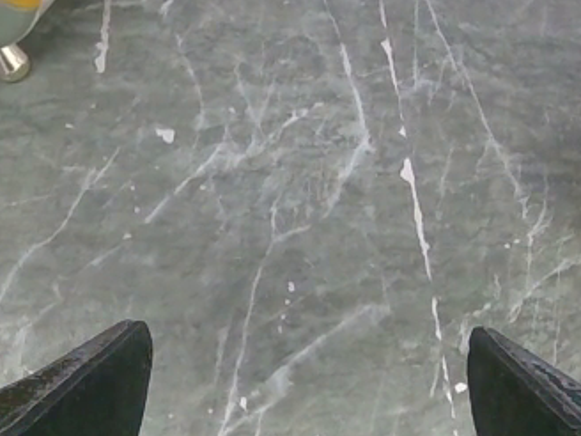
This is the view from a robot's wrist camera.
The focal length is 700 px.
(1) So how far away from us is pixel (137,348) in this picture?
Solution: 14.2cm.
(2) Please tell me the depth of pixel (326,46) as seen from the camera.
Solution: 55.8cm.
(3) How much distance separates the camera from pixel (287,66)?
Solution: 53.7cm.
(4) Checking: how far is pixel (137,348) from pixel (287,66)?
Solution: 42.1cm.
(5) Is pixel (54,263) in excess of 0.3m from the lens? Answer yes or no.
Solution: Yes.
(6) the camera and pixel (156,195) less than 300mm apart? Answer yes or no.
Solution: No.
